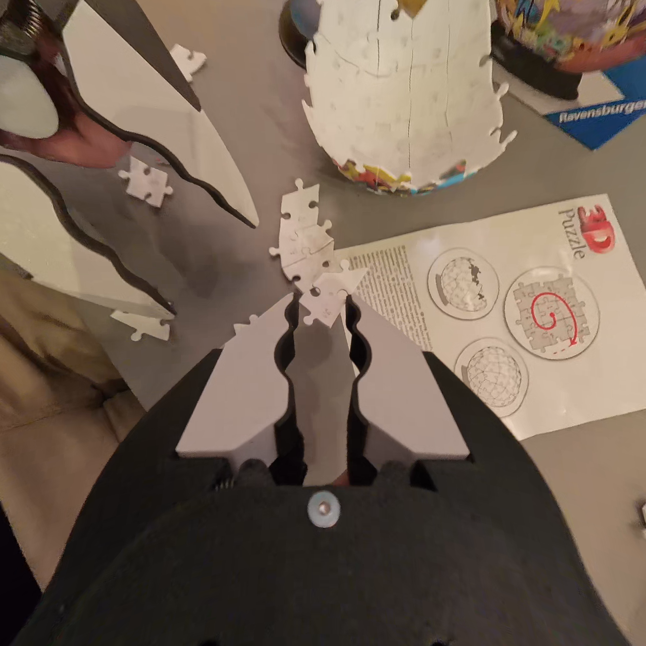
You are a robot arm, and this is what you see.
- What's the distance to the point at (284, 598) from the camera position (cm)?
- Roughly 4.0 centimetres.
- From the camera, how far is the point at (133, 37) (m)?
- About 0.095 metres.
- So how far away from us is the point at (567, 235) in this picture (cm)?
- Somewhere near 19.4 centimetres.
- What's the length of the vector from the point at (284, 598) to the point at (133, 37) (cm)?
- Best guess: 16.3 centimetres.
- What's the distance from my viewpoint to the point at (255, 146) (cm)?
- Around 20.2 centimetres.
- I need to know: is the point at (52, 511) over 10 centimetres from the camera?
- yes
